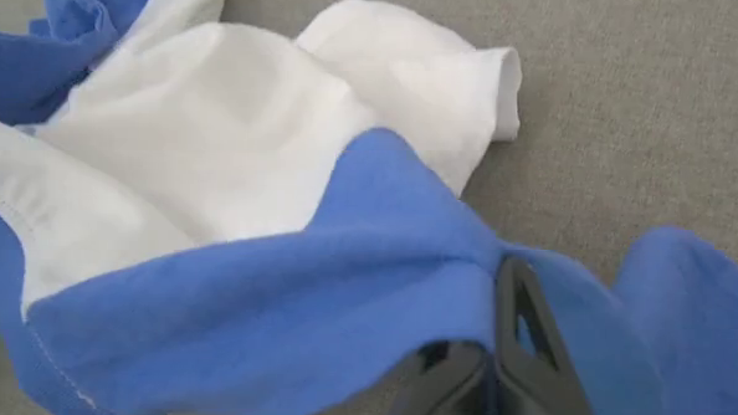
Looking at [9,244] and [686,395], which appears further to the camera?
[9,244]

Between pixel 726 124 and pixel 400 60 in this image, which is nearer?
pixel 726 124

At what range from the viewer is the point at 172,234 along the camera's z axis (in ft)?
0.677

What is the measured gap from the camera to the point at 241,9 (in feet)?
1.259

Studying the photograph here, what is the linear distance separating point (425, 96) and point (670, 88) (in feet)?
0.366

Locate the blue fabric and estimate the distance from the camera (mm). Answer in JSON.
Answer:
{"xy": [285, 312], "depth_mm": 133}

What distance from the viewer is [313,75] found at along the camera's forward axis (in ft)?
0.881

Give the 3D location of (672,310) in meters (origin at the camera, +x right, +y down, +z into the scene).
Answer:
(0.095, 0.033, 0.181)

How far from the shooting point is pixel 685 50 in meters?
0.270

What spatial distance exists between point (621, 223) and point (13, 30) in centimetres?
40.9

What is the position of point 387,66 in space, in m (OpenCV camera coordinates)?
(0.009, -0.066, 0.289)

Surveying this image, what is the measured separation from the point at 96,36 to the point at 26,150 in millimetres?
148

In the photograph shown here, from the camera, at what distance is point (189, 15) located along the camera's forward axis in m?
0.351

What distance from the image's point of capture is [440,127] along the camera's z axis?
26.3 cm

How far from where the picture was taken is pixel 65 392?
181mm

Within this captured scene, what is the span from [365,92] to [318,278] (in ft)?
0.536

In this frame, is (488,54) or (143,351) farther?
(488,54)

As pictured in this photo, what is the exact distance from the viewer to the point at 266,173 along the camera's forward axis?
0.824 ft
